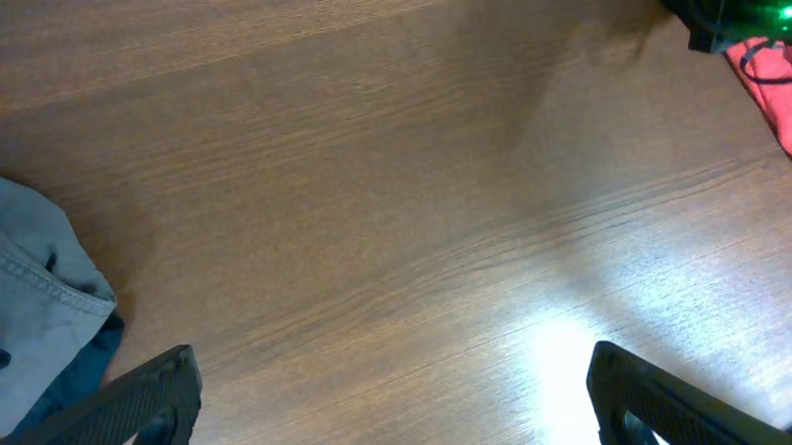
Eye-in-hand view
(1) What's the distance from the claw tips to the grey garment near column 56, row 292? Reply in plain English.
Solution: Estimated at 307 millimetres.
